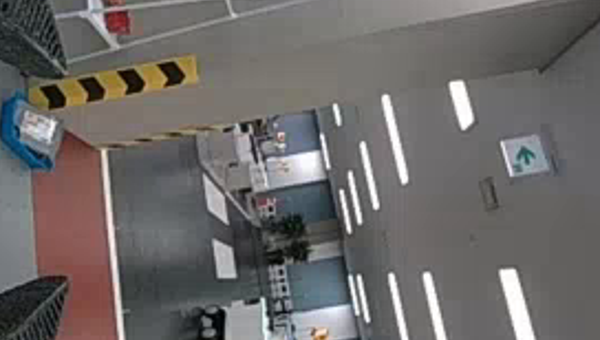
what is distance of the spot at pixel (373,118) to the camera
Approximately 7.70 m
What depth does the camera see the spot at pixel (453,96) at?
Approximately 4.29 m
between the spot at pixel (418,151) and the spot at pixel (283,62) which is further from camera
The spot at pixel (418,151)
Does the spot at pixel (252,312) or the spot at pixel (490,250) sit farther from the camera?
The spot at pixel (252,312)
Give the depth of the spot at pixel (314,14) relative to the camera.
Approximately 2.14 m
